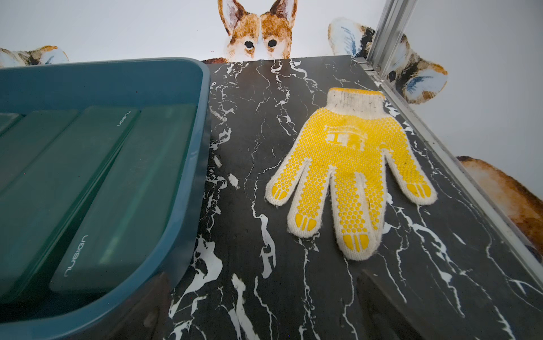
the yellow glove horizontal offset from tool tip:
Right by 9.2 centimetres.
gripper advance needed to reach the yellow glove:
12.6 centimetres.
